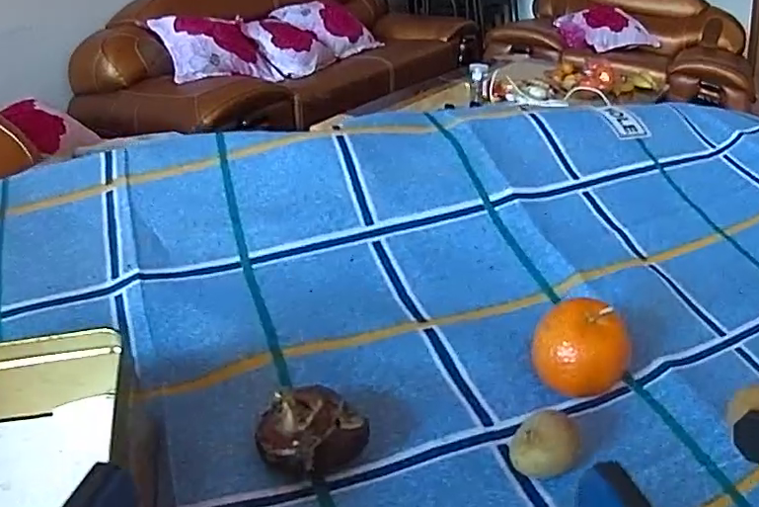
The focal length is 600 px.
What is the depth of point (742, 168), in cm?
40.5
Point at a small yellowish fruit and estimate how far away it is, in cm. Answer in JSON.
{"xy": [544, 448], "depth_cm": 21.9}
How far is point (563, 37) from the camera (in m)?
2.98
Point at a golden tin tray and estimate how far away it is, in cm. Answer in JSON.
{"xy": [28, 377], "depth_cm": 24.8}
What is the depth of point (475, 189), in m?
0.38
